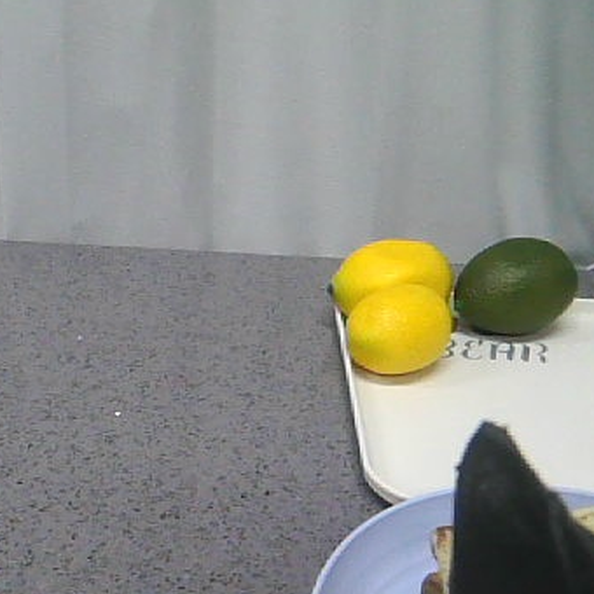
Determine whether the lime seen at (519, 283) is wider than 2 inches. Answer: yes
